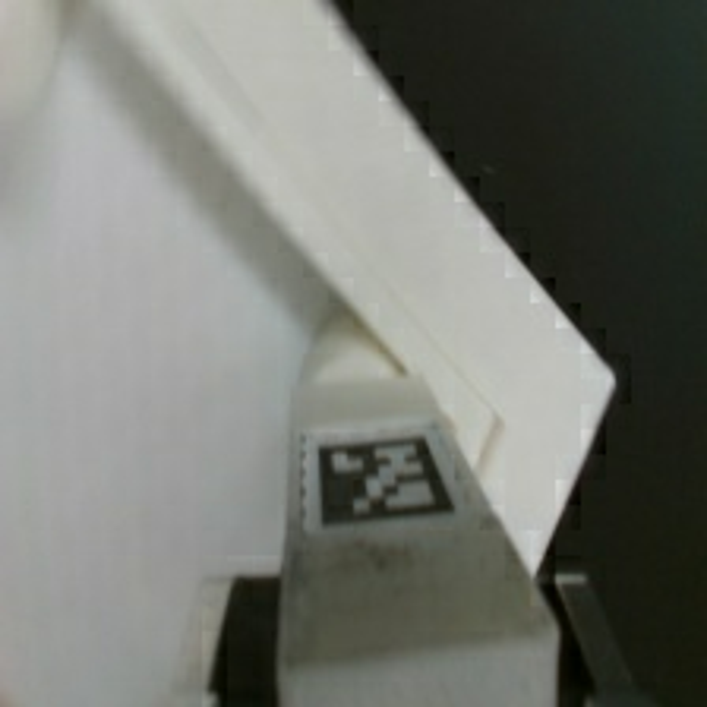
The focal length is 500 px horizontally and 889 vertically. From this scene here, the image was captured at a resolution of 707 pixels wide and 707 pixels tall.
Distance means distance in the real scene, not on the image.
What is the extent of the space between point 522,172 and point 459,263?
3.9 cm

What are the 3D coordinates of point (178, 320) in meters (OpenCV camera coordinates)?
(-0.052, -0.004, 0.144)

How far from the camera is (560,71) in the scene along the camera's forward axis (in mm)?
140

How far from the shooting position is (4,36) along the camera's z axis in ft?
0.402

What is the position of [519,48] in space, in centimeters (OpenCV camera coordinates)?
(4.5, -4.7, 13.9)

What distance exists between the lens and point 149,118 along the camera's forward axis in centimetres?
13.7

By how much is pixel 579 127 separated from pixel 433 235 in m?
0.056

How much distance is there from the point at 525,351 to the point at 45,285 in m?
0.131

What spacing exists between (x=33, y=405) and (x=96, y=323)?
0.079 feet

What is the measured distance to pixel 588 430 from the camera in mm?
124

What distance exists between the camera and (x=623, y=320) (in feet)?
0.490

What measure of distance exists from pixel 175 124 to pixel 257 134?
0.125ft

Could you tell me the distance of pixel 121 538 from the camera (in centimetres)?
15.2

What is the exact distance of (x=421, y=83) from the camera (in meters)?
0.139

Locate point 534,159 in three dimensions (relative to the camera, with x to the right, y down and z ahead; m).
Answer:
(0.050, -0.030, 0.143)

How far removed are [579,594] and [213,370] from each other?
0.104 metres

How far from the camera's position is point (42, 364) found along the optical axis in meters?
0.145

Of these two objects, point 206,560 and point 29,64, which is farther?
point 206,560

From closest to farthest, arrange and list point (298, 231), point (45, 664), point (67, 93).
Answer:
point (298, 231), point (67, 93), point (45, 664)

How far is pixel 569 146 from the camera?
0.143 meters

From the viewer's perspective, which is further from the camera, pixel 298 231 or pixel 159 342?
pixel 159 342

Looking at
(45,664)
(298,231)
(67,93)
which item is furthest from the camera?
(45,664)
